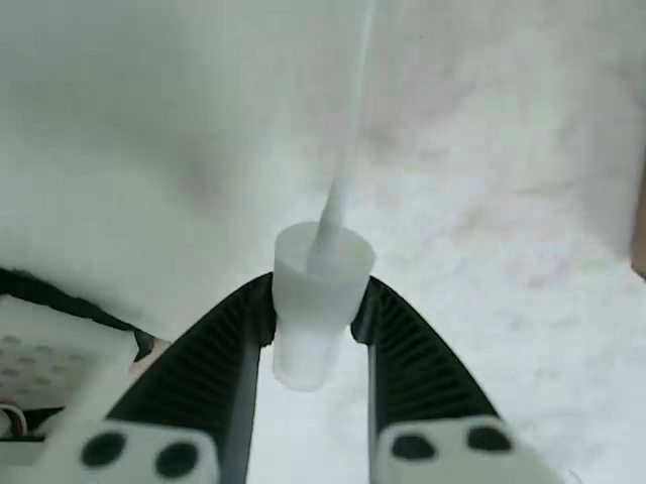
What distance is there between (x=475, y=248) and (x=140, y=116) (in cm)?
13.4

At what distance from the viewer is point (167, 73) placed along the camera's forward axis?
158mm

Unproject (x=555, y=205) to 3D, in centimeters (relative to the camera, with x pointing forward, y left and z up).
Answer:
(17.1, -8.3, 1.4)

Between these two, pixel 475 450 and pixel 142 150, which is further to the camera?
pixel 142 150

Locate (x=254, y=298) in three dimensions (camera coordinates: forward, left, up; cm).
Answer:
(12.3, 2.1, -1.5)

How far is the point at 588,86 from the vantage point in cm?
15.7

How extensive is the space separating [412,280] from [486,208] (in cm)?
4.0

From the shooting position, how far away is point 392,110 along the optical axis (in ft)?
0.532

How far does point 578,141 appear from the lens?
16.4 cm

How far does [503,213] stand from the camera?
17.3cm

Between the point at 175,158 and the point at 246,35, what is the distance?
5.2 cm

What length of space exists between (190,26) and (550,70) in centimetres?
12.4

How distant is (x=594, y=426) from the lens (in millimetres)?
202

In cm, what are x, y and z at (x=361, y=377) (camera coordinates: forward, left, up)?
(20.4, -1.3, -6.1)

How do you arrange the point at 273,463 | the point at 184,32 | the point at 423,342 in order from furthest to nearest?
1. the point at 273,463
2. the point at 184,32
3. the point at 423,342

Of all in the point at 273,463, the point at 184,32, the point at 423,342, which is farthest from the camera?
the point at 273,463

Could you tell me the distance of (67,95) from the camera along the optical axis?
0.165 metres

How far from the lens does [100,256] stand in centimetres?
18.5

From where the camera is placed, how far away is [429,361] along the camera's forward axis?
10.0 cm

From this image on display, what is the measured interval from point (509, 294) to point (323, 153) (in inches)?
3.67

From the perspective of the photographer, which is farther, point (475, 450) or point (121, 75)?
point (121, 75)

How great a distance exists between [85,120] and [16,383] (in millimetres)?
103

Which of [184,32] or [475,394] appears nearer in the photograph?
[475,394]
